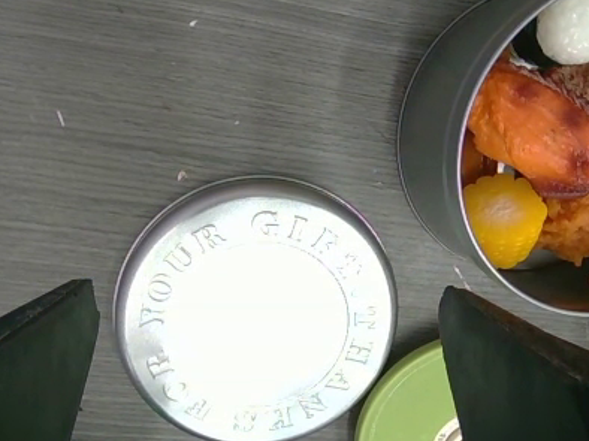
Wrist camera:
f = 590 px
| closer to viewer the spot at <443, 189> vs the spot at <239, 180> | The spot at <443, 189> |
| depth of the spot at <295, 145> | 26.5 centimetres |
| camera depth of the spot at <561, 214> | 25.5 centimetres |
